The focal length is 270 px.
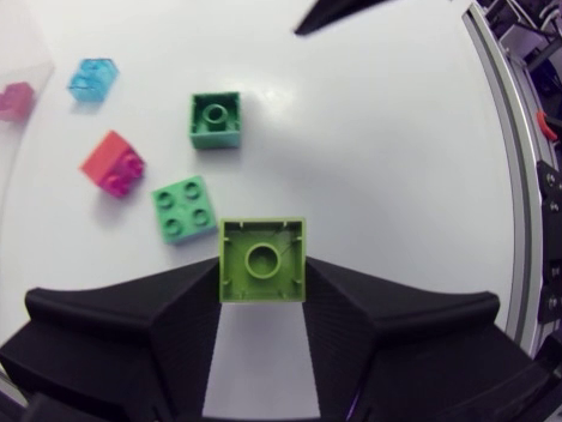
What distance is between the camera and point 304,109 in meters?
0.190

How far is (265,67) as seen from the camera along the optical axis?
194 millimetres

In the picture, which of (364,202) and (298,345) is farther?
(364,202)

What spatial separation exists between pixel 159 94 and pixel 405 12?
30.7cm

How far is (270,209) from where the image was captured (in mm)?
171

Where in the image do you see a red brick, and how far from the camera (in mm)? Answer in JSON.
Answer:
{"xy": [112, 163], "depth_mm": 131}

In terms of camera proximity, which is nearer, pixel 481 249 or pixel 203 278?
pixel 203 278

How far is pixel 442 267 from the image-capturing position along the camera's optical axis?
0.596 ft

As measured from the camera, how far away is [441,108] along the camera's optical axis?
0.707 ft

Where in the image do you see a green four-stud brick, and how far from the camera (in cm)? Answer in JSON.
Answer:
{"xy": [185, 210], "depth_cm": 14.4}

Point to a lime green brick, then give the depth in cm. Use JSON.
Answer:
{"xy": [263, 259], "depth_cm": 9.7}

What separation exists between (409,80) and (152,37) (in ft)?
0.794

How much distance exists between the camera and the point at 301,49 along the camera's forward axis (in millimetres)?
204

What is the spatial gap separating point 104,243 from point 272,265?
12.2 centimetres

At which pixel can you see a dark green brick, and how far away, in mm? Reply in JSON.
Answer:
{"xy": [213, 121], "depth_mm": 155}

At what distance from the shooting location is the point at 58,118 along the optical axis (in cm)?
15.9

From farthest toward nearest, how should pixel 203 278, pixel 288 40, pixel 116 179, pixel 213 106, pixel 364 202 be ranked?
1. pixel 288 40
2. pixel 364 202
3. pixel 213 106
4. pixel 116 179
5. pixel 203 278

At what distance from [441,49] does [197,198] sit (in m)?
0.317

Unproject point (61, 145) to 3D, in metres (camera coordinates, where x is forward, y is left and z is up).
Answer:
(0.156, 0.170, 0.048)

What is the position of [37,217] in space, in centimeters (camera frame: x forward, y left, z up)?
(14.2, 18.0, -0.9)

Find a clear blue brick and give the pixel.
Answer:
(95, 77)

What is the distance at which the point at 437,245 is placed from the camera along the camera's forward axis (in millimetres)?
185
